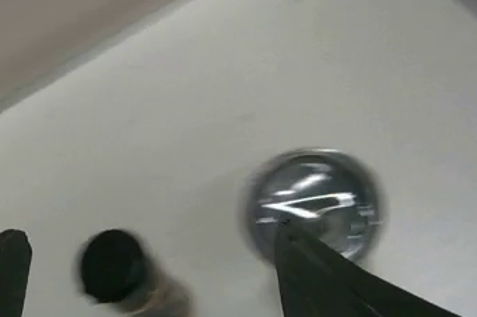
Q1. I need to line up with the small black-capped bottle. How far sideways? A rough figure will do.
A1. left by 0.02 m

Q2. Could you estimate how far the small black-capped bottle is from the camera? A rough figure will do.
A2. around 0.29 m

